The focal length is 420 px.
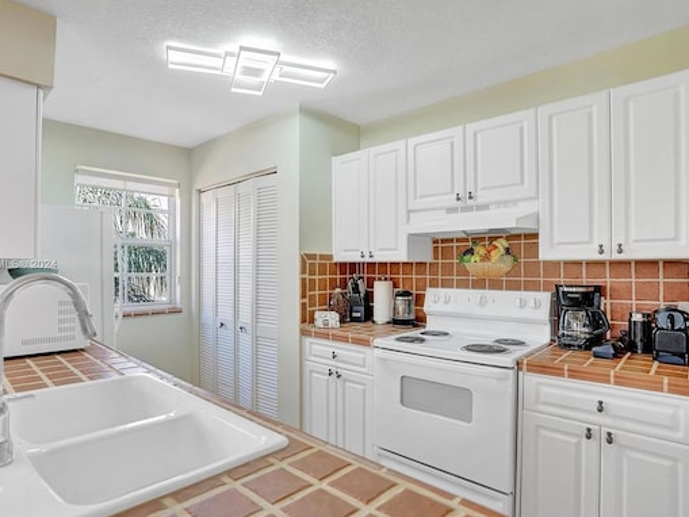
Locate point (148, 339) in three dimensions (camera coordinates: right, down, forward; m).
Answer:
(-1.72, 0.70, 3.58)

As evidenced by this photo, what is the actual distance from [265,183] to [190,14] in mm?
1450

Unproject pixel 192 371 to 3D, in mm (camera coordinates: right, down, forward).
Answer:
(-1430, 1064, 3880)

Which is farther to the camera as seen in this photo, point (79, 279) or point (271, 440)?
point (79, 279)

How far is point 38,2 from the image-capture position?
1.69 meters

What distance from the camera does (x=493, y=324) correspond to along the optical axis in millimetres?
2515

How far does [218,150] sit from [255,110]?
75cm

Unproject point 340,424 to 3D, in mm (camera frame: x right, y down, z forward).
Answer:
(-30, 1015, 2579)

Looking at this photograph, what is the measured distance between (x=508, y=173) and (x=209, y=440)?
197 centimetres

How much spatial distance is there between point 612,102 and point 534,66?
1.85 feet

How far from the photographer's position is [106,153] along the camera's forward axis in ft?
11.1

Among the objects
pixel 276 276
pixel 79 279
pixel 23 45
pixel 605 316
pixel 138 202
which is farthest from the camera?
pixel 138 202

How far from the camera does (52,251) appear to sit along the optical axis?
2452 millimetres

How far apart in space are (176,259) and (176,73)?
1933mm

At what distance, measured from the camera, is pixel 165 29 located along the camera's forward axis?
1926mm

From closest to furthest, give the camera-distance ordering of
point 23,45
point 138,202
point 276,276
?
point 23,45, point 276,276, point 138,202

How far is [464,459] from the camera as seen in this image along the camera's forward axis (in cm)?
198

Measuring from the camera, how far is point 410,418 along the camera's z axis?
7.13 ft

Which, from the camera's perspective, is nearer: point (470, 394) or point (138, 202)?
point (470, 394)

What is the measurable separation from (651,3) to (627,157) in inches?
24.6

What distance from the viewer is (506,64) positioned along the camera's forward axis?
7.79 feet

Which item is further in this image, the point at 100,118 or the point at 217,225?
the point at 217,225

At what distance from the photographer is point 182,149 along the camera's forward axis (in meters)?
3.90
